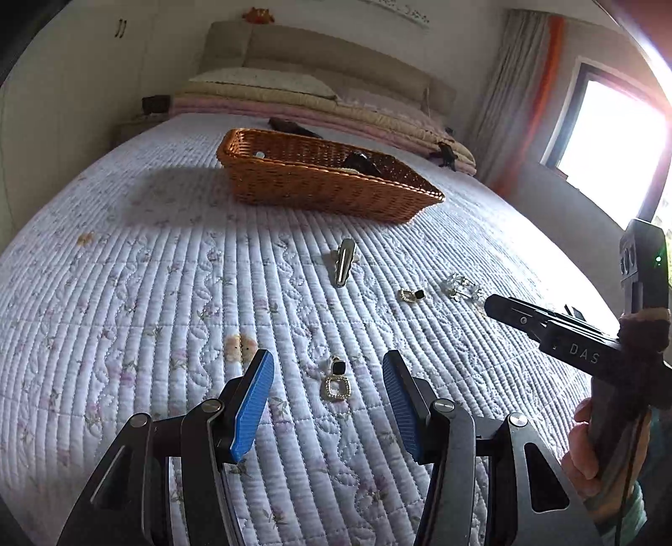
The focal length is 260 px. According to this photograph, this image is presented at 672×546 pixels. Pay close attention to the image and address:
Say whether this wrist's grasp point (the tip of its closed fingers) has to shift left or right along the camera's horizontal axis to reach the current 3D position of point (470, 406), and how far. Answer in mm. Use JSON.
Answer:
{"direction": "right", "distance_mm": 103}

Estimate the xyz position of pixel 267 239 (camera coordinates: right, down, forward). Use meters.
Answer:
(-0.059, -0.045, 0.238)

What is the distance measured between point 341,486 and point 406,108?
1.639 m

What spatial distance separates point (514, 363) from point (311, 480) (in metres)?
0.216

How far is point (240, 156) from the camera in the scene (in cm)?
21.7

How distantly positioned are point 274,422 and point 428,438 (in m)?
0.083

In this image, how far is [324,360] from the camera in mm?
158

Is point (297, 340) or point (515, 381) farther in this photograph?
point (515, 381)

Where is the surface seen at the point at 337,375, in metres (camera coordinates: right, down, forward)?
(0.005, 0.054, 0.152)

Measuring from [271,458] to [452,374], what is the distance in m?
0.143

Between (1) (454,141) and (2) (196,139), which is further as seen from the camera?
(1) (454,141)

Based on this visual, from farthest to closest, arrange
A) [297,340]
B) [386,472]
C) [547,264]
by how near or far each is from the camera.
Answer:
1. [547,264]
2. [297,340]
3. [386,472]

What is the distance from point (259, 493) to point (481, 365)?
19.4 centimetres

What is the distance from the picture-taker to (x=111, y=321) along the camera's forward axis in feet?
0.413

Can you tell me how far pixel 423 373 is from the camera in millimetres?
171

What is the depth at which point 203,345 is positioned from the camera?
13.9cm

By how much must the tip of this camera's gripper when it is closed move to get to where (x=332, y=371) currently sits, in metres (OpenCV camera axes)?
(0.002, 0.016, 0.019)

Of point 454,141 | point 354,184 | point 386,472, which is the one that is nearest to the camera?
point 386,472

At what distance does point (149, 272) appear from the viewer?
166 millimetres

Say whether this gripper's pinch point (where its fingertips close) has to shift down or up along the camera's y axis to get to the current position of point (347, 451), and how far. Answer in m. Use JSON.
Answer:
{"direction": "down", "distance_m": 0.052}

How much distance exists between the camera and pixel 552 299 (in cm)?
35.7

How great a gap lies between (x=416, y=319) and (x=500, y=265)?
265 mm

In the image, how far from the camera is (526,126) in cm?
131.1

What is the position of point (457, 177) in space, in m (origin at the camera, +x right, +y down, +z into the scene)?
(0.625, -0.543, 1.087)

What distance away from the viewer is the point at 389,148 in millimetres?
1013

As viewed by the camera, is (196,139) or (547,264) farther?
(547,264)

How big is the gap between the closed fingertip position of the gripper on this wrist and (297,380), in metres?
0.029
